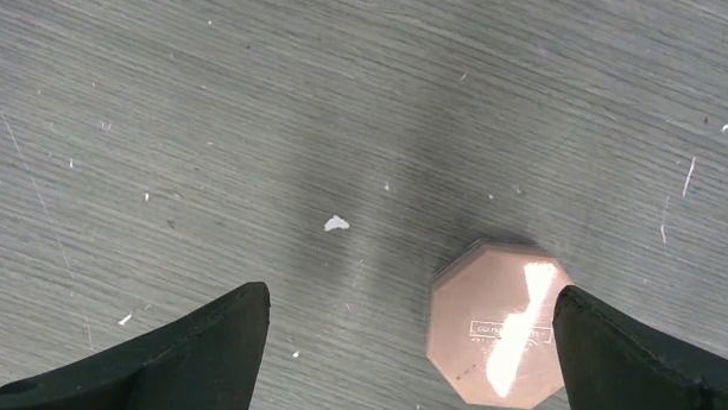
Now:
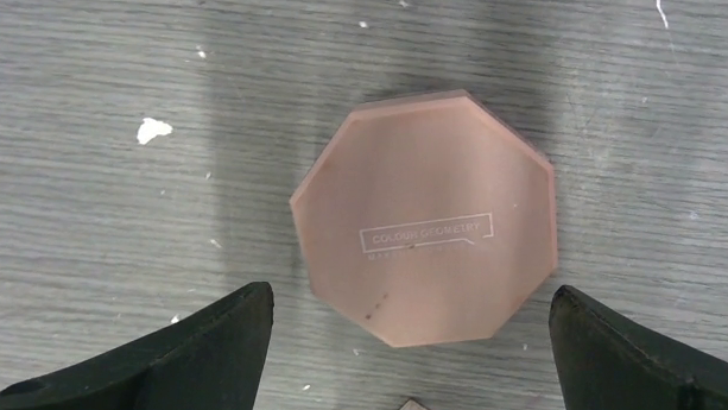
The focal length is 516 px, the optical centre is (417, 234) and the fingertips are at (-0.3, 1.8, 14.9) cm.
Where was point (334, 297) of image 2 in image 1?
[440, 360]
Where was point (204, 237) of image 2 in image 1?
[342, 300]
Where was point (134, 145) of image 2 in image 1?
[320, 230]
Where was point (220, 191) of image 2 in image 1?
[365, 273]
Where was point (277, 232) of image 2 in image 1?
[396, 310]
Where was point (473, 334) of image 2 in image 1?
[520, 404]
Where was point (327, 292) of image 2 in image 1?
[436, 356]
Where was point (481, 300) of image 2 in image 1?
[531, 382]
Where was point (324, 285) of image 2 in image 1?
[436, 351]
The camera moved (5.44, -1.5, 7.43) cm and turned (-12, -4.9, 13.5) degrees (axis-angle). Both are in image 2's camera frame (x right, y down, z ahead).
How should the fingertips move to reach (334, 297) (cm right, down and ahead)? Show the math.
In image 1: (440, 360)
Lens distortion: small
Corrected for the turn = (440, 360) rotated by (12, 4.9, -13.5) degrees = (499, 237)
Shift in x = 499 − 334 = 165 px
Pixels from centre = 499 − 417 = 82 px
Depth = (focal length × move right − pixels from centre × move ahead) ÷ shift = (516 × 5.44 − 82 × 7.43) ÷ 165 = (2807.04 − 609.26) ÷ 165 = 2197.78 ÷ 165 = 13.3 cm
Right of the camera = (x − centre x) × depth ÷ focal length = (334 − 417) × 13.3 ÷ 516 = -2.1 cm
Down from the camera = (y − centre y) × depth ÷ focal length = (297 − 234) × 13.3 ÷ 516 = 1.6 cm
Offset = (right, down, depth) − fingertips = (-2.1, 1.6, 13.3) − (-0.3, 1.8, 14.9) = (-1.8, -0.2, -1.6) cm
If I closed now, would that point be between the fingertips? maybe
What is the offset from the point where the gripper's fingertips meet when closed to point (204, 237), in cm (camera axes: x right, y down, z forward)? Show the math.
In image 1: (342, 300)
Lens distortion: small
Corrected for the turn = (342, 300) rotated by (12, 4.9, -13.5) degrees = (391, 203)
Shift in x = 391 − 204 = 187 px
Pixels from centre = 391 − 417 = -26 px
Depth = (focal length × move right − pixels from centre × move ahead) ÷ shift = (516 × 5.44 − (-26) × 7.43) ÷ 187 = (2807.04 − (-193.18)) ÷ 187 = 3000.22 ÷ 187 = 16.0 cm
Right of the camera = (x − centre x) × depth ÷ focal length = (204 − 417) × 16.0 ÷ 516 = -6.6 cm
Down from the camera = (y − centre y) × depth ÷ focal length = (237 − 234) × 16.0 ÷ 516 = 0.1 cm
Offset = (right, down, depth) − fingertips = (-6.6, 0.1, 16.0) − (-0.3, 1.8, 14.9) = (-6.3, -1.7, 1.1) cm
If I closed now, would that point be between the fingertips? no
